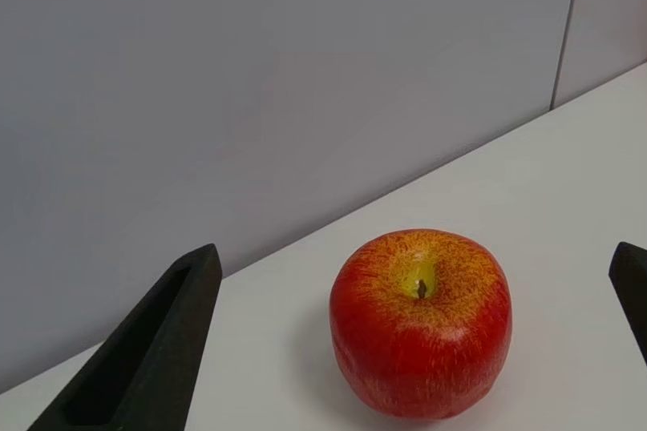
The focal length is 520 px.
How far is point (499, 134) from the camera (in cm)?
37.7
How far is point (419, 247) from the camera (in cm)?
22.0
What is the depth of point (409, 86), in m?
0.301
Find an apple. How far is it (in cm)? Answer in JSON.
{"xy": [420, 299], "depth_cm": 20.3}
